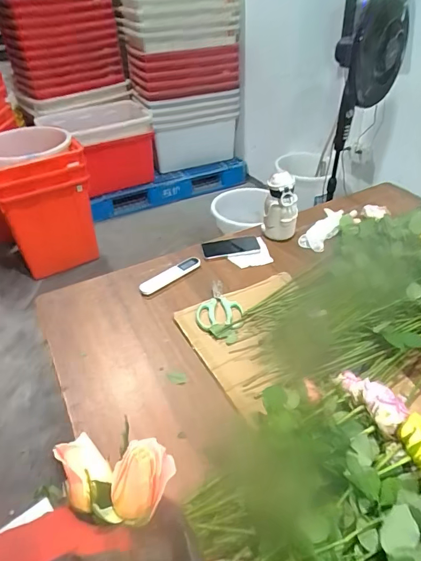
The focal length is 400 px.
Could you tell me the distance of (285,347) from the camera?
81.9 centimetres

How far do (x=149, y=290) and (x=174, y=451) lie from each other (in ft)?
1.31

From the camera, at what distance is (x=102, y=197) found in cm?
267.8

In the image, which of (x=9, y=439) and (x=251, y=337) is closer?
(x=251, y=337)

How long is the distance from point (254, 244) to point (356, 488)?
0.76 metres

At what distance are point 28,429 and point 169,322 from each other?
3.428 feet

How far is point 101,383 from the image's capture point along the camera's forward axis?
29.28 inches

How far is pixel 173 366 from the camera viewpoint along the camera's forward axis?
2.634 ft

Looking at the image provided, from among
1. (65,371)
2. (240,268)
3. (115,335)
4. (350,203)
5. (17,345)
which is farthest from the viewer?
(17,345)

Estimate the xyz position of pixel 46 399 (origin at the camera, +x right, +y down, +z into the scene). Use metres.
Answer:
(-0.661, 0.478, 1.626)

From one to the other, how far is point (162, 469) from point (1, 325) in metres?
1.98

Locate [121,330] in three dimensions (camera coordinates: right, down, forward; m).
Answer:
(-0.203, 0.114, 0.920)

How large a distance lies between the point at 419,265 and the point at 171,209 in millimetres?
2216

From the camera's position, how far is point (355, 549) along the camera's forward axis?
47.9 centimetres

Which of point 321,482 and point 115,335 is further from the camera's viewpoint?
point 115,335

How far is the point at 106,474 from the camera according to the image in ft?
0.84

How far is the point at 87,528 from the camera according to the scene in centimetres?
24.5

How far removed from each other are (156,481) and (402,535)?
0.36 meters

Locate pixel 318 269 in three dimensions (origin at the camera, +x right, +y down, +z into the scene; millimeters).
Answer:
(288, -29, 1081)

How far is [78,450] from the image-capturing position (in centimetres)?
25.9

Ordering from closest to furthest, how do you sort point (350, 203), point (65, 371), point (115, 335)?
point (65, 371)
point (115, 335)
point (350, 203)

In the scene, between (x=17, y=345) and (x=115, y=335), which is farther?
(x=17, y=345)

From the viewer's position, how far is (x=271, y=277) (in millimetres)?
1038
